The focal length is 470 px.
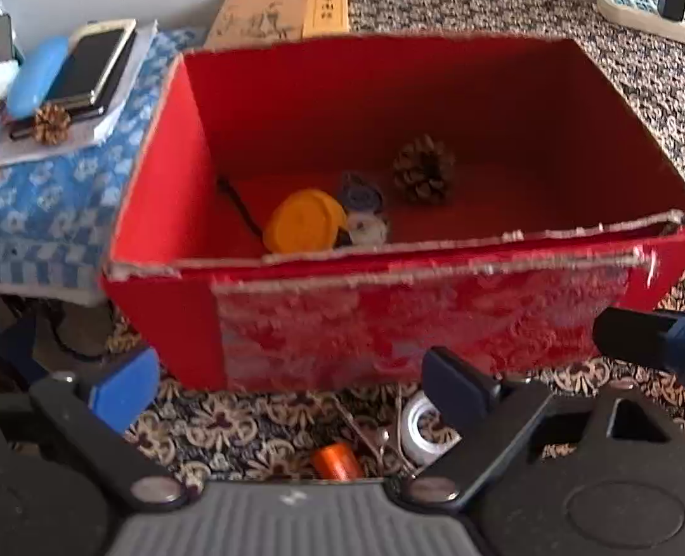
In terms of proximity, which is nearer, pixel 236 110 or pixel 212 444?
pixel 212 444

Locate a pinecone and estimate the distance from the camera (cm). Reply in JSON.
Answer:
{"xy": [422, 170], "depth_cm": 33.5}

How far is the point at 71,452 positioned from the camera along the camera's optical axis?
67 mm

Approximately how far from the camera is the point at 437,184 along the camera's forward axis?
0.33m

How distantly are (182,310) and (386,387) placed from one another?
13.7 cm

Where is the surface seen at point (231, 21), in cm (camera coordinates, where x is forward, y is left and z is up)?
(52.9, 13.8, 32.7)

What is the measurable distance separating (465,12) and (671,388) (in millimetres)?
515

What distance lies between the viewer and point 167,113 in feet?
0.83

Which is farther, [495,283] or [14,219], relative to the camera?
[14,219]

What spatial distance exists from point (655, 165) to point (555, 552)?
24.2 centimetres

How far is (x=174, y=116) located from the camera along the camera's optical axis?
10.30 inches

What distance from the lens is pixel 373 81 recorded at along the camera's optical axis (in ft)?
1.01

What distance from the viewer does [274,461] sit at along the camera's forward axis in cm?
25.3

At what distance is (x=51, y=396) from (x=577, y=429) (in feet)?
0.34

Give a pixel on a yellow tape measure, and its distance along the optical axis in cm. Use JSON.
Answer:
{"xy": [304, 221], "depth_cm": 30.9}

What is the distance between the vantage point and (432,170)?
0.33 metres

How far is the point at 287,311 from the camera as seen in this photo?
0.19 meters

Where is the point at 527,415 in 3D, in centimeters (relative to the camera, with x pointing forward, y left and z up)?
(8.4, -3.6, -2.7)

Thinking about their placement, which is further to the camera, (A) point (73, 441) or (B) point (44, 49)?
(B) point (44, 49)
